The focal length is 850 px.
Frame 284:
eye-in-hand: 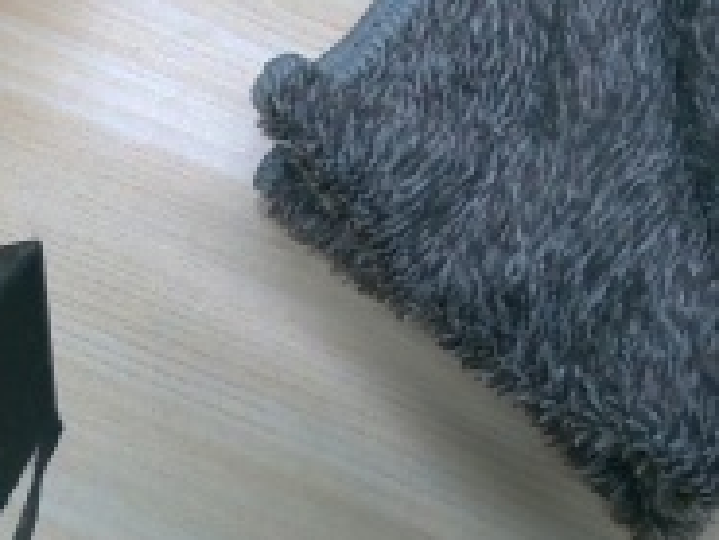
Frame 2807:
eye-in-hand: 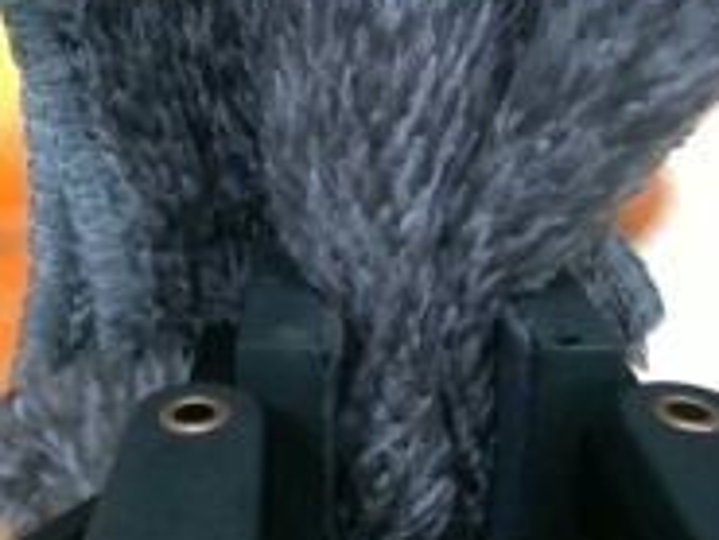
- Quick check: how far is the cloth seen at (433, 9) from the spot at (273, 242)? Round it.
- I'd say 3 centimetres.
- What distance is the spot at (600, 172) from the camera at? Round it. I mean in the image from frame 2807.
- Maybe 8 centimetres.
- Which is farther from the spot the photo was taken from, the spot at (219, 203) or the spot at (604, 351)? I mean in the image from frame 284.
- I think the spot at (219, 203).
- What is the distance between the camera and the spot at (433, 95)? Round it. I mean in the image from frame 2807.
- It's 8 centimetres away.
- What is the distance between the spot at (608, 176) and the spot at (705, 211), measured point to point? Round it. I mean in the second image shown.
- My estimate is 20 centimetres.
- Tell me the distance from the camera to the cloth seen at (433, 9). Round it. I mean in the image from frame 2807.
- 7 centimetres or so.
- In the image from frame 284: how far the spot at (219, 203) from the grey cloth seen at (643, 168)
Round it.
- I'd say 9 centimetres.
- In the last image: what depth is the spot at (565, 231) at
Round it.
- Somewhere near 8 centimetres.
